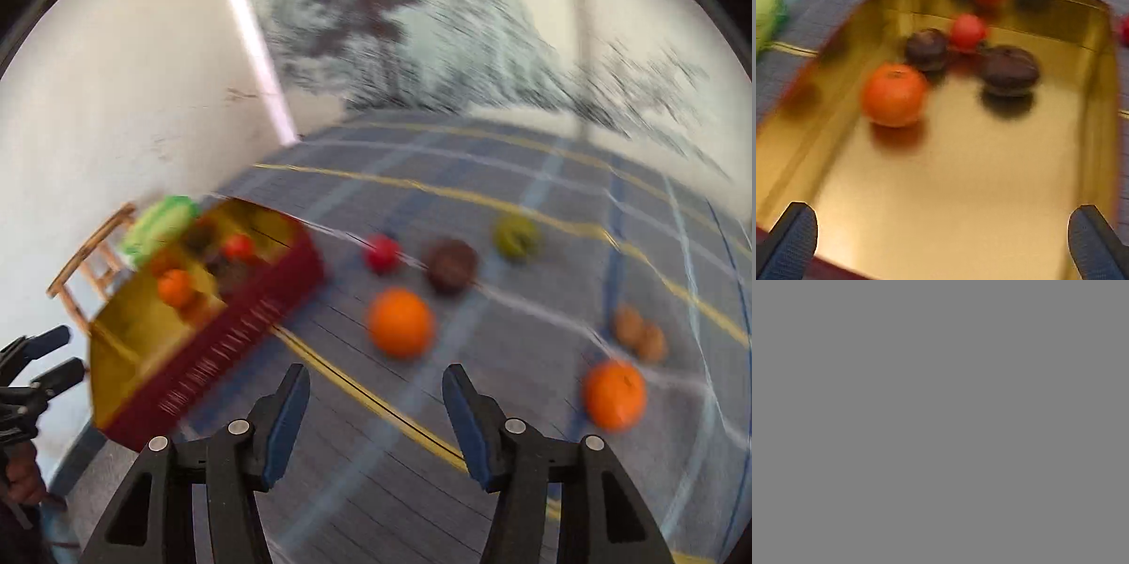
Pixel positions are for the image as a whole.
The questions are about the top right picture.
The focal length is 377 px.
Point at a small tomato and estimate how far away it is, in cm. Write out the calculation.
Position in the image: (968, 31)
Endpoints: (953, 45), (981, 18)
Size in pixels = √((981 − 953)² + (45 − 18)²) = 39 px
Real size ≈ 2.9 cm
Depth = focal length × real size ÷ size in pixels = 377 × 2.9 ÷ 39 = 28.0 cm
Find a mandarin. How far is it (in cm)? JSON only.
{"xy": [894, 96], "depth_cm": 21.9}
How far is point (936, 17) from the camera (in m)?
0.323
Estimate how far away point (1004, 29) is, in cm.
31.2
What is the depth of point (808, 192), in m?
0.209
